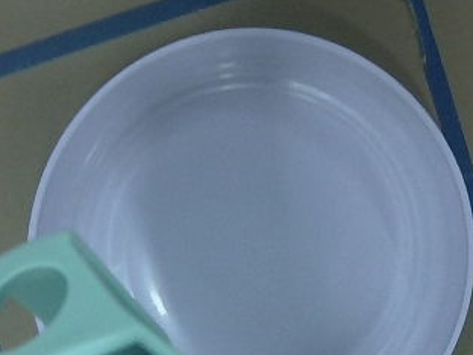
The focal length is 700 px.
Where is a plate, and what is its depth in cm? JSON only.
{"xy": [253, 176], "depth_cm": 32.7}
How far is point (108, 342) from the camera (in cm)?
12.1
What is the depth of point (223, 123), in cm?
32.1
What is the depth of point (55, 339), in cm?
12.4
